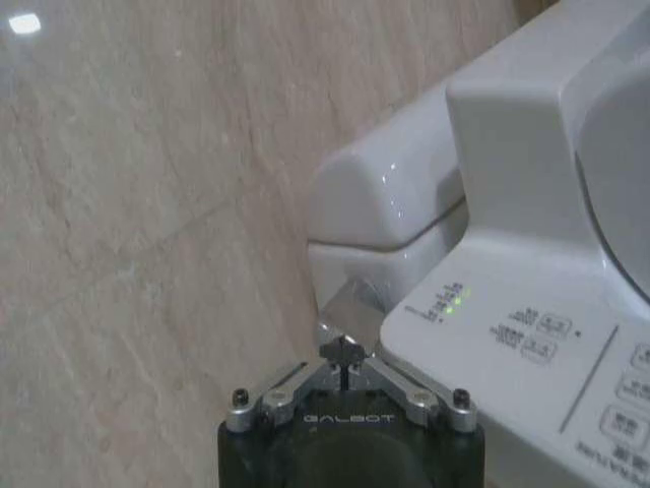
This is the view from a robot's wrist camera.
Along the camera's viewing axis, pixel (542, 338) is 17.1 cm out.
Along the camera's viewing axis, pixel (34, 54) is 23.6 cm out.
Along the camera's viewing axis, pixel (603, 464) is 12.5 cm out.
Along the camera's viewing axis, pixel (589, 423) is 13.6 cm out.
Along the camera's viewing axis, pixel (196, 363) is 29.3 cm out.
